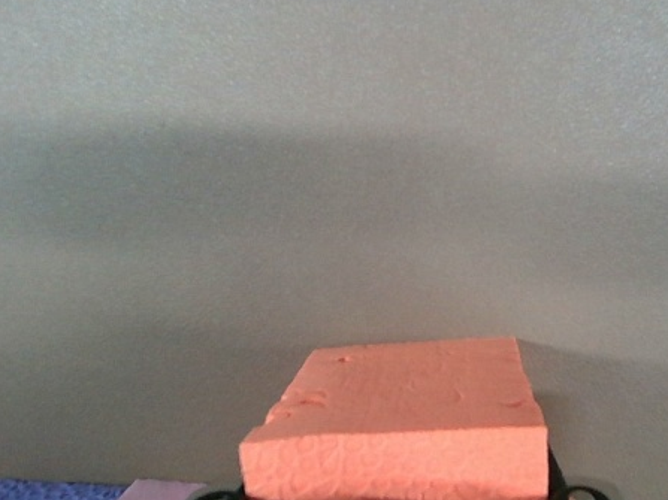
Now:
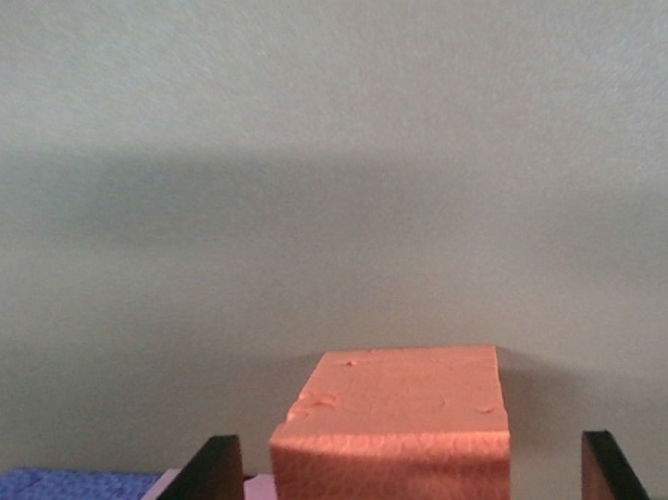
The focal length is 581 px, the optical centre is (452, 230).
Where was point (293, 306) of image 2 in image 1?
[286, 290]
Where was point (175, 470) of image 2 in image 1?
[143, 482]
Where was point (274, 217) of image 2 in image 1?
[263, 182]
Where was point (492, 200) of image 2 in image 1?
[527, 166]
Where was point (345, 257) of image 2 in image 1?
[349, 232]
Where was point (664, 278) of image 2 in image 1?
out of view
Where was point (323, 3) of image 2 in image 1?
out of view
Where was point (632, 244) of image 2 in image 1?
out of view
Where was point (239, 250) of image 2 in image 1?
[222, 222]
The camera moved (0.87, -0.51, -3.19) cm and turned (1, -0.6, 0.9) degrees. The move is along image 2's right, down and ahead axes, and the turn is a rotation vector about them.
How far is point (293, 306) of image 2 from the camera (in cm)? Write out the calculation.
Same point in image 1: (286, 290)
Lens distortion: small
Corrected for the turn = (286, 290) rotated by (-1, 0.6, -0.9) degrees = (293, 303)
Shift in y = 303 − 306 = -3 px, too small to triangulate
Depth by eye ≈ 20.0 cm
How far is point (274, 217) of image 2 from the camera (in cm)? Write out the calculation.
Same point in image 1: (263, 182)
Lens distortion: small
Corrected for the turn = (263, 182) rotated by (-1, 0.6, -0.9) degrees = (269, 195)
Shift in y = 195 − 217 = -22 px
Pixels from centre = 195 − 230 = -35 px
Depth = (focal length × move down − pixels from centre × move ahead) / shift = (581 × (-0.51) − (-35) × (-3.19)) / (-22) = (-296.31 − 111.65) / (-22) = -407.96 / (-22) = 18.5 cm
